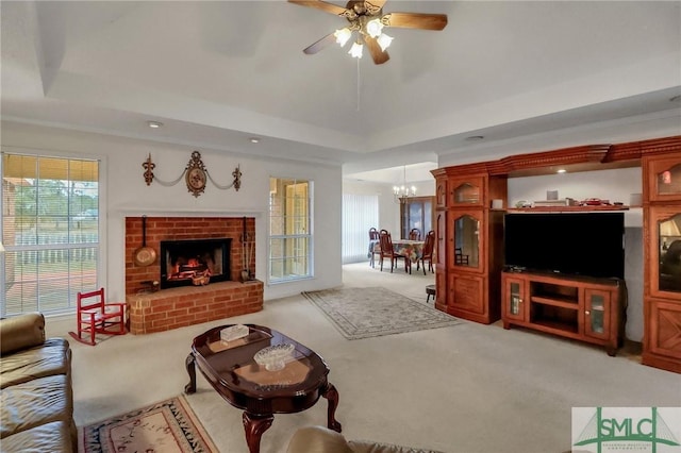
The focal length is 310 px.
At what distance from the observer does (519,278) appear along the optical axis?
12.4ft

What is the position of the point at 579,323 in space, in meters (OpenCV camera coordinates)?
(2.54, 1.04, 3.35)

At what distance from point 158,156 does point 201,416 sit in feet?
10.8

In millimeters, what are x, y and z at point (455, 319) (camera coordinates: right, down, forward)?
(1557, 1255, 4242)

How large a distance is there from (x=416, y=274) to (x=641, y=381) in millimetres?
5009

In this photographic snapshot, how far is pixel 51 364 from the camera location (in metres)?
2.00

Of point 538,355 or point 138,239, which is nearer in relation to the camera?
point 538,355

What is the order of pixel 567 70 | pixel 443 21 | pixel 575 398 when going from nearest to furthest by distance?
pixel 443 21
pixel 575 398
pixel 567 70

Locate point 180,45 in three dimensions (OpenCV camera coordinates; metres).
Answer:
(-1.38, -1.56, 2.71)

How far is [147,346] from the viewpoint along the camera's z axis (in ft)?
10.8

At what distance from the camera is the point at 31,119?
331 centimetres

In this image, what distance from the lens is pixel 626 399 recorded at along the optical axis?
2.37 meters

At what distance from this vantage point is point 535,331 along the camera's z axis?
3805mm

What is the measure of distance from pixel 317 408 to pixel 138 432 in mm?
1139

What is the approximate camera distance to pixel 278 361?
2004mm

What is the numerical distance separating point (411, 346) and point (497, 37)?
3.03 m

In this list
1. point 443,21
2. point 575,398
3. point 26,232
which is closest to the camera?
point 443,21

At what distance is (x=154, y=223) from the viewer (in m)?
4.09

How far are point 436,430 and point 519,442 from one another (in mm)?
484

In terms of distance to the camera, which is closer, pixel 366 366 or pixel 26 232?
pixel 366 366

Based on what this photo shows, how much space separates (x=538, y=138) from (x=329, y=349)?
361 centimetres

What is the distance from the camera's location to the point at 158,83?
3111 millimetres

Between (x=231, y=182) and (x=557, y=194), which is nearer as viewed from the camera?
(x=557, y=194)
